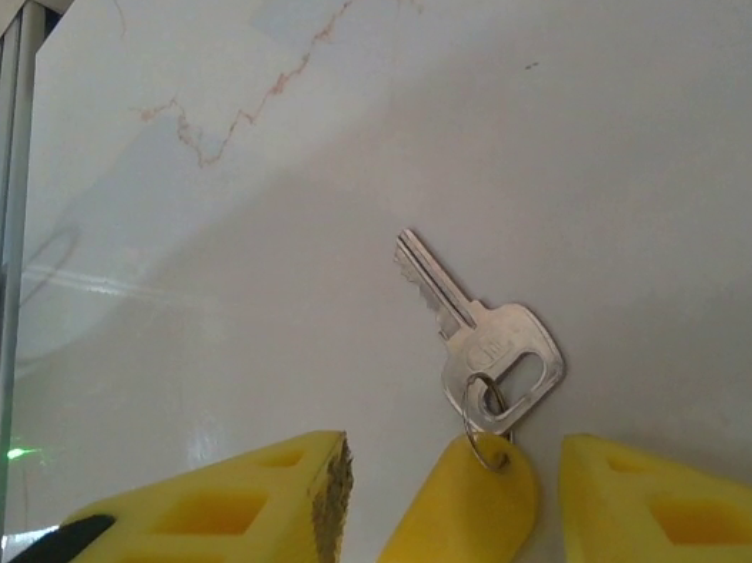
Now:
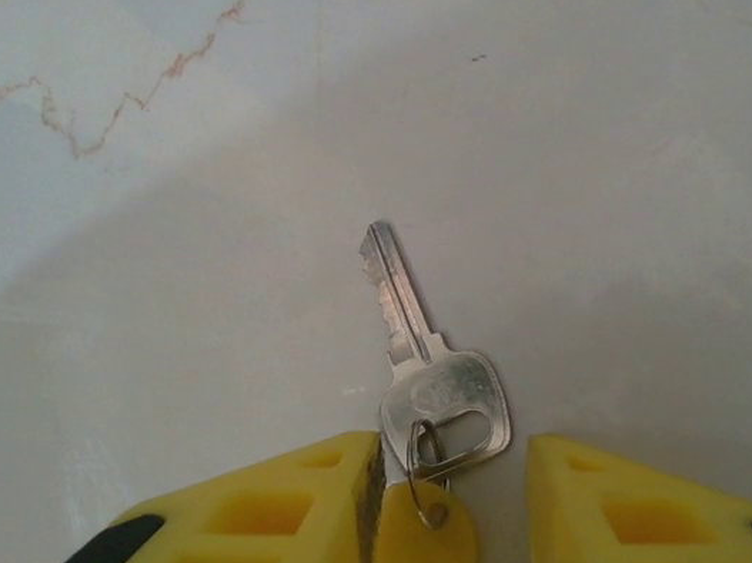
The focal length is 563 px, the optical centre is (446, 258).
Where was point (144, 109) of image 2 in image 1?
[253, 123]
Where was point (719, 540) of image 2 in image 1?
on the gripper
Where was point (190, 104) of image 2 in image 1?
[288, 118]
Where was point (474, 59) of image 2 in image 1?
[528, 66]
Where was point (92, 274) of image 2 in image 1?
[210, 267]
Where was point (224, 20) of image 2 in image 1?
[317, 42]
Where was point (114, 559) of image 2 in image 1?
on the gripper
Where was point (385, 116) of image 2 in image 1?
[447, 124]
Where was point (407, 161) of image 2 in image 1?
[464, 166]
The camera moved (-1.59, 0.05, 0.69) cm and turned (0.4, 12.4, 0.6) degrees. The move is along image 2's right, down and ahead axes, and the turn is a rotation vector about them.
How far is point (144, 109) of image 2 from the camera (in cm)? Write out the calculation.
Match in image 1: (253, 123)
Lens distortion: small
Corrected for the turn = (253, 123) rotated by (-0.4, -12.4, -0.6) degrees = (102, 116)
Shift in x = 102 − 144 = -42 px
Pixels from centre = 102 − 446 = -344 px
Depth = (focal length × move right − pixels from centre × move ahead) / shift = (563 × (-1.59) − (-344) × 0.69) / (-42) = (-895.17 − (-237.36)) / (-42) = -657.81 / (-42) = 15.7 cm
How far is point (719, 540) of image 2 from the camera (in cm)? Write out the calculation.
Match in image 1: it moves with the camera, so can't triangulate
Estimated depth ≈ 6.0 cm
